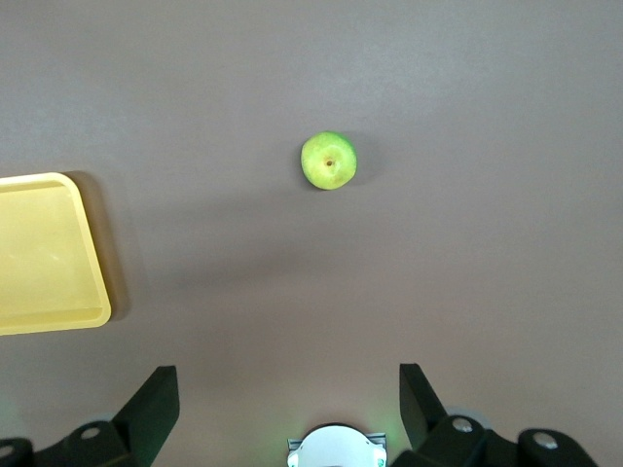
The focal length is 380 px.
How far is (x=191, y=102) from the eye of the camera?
1.831ft

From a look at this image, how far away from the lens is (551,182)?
0.561m

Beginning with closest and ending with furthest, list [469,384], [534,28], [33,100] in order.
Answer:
[534,28] < [33,100] < [469,384]

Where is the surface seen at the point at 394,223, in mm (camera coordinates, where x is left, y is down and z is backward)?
(-126, -18, -590)

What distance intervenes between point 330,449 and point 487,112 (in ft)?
2.007

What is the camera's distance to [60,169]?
59.5 centimetres

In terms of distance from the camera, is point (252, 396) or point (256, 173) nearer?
point (256, 173)

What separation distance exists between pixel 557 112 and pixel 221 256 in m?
0.550

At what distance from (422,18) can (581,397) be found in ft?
2.231

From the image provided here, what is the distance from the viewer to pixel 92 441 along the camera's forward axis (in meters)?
0.100

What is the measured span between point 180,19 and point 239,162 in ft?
0.703

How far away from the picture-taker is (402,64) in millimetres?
530

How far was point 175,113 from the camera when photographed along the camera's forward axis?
563 mm

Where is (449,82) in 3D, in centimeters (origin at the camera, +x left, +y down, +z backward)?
(-19.2, -21.7, -53.2)

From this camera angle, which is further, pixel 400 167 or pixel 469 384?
pixel 469 384

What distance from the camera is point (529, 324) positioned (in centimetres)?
62.4

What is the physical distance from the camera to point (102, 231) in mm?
619

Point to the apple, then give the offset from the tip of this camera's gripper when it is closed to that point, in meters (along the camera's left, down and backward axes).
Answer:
[329, 161], offset (-0.032, -0.160, -0.345)
